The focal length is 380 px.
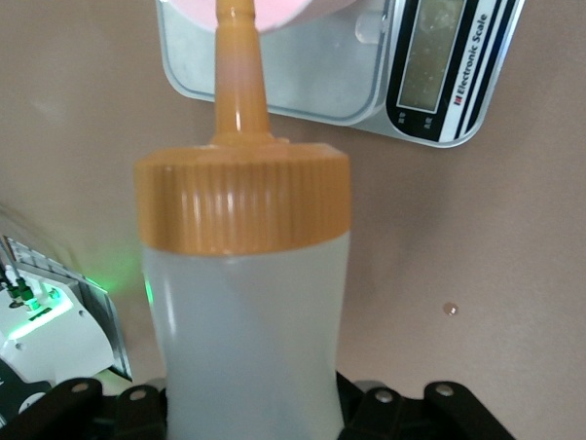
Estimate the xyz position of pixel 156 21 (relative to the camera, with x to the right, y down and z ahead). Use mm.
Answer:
(-103, -150, 285)

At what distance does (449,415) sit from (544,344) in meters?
0.202

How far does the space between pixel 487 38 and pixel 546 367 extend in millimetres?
217

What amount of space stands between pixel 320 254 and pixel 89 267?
488mm

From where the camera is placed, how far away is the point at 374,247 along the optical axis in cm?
27.7

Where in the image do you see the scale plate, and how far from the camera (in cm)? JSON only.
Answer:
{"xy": [307, 79], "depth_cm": 20.6}

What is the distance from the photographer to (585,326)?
228 millimetres

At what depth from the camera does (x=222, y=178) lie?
0.073 metres

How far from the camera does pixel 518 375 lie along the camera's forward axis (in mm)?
264

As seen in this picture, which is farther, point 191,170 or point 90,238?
point 90,238

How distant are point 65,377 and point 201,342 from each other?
54.4 centimetres

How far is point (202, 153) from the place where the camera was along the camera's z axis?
0.077 m

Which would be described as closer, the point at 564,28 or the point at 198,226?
the point at 198,226

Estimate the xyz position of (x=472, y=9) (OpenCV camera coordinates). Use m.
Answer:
(0.083, -0.098, 0.172)

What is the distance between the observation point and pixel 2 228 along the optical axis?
23.01 inches

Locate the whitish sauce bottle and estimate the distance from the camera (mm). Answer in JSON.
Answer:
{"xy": [246, 327], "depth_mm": 81}

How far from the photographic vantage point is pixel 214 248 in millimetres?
75

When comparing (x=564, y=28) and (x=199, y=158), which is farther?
(x=564, y=28)

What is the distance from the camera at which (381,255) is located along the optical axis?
277mm
